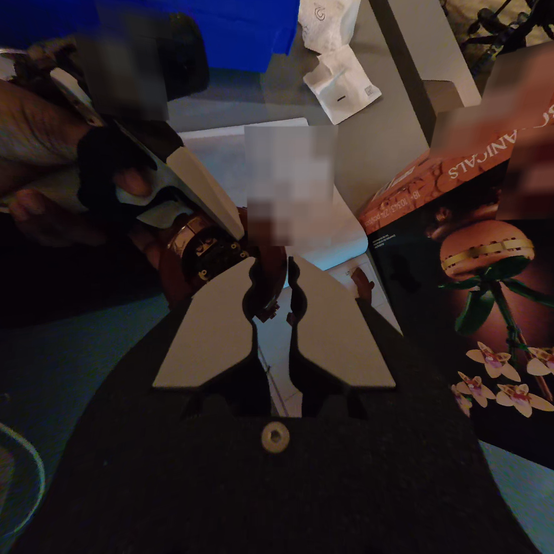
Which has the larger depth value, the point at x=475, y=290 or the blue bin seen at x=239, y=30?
blue bin seen at x=239, y=30
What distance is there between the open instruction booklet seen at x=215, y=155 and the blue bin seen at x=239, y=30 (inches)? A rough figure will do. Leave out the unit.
5
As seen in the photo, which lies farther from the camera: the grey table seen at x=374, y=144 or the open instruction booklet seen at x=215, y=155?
grey table
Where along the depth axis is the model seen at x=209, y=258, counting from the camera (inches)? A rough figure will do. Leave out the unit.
6
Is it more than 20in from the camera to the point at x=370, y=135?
No
